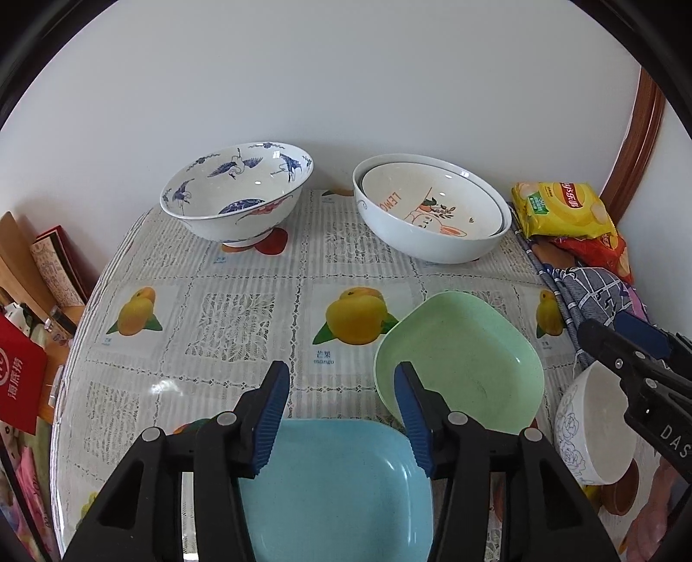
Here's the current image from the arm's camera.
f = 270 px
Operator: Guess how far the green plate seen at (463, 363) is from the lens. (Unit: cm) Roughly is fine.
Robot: 22 centimetres
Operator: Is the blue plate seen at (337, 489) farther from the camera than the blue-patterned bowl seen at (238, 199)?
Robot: Nope
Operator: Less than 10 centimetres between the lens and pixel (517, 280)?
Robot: Nope
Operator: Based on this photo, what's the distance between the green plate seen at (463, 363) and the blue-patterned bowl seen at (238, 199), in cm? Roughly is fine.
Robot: 34 centimetres
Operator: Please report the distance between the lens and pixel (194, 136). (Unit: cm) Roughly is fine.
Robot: 29 centimetres
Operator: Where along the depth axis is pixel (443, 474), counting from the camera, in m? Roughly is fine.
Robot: 0.06 metres
